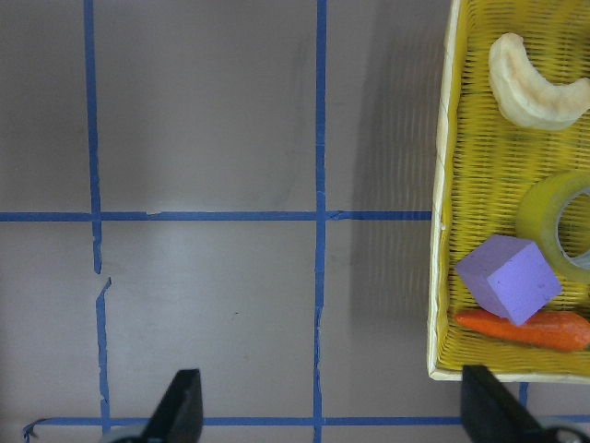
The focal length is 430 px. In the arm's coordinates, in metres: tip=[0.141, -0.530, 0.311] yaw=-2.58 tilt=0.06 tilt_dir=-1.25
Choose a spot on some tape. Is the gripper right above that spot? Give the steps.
Tape: at (546, 200)
Where the gripper would land: (306, 262)
Offset right in the image ≈ 0.235 m
Offset up in the image ≈ 0.064 m
Image right, in the arm's axes = (cos(yaw), sin(yaw)) = (cos(-2.58), sin(-2.58)) = (-0.846, -0.533)
Image up, in the arm's axes = (-sin(yaw), cos(yaw)) = (0.533, -0.846)
Move = offset right × image right + offset up × image up = 0.235 × (-0.846, -0.533) + 0.064 × (0.533, -0.846) = (-0.165, -0.179) m
Target = tip + move = (0.141, -0.530) + (-0.165, -0.179) = (-0.024, -0.709) m
Distance to move = √((-0.165)² + (-0.179)²) = 0.243 m
Lined up (within 0.02 m)? 0.243 ≥ 0.02, so no
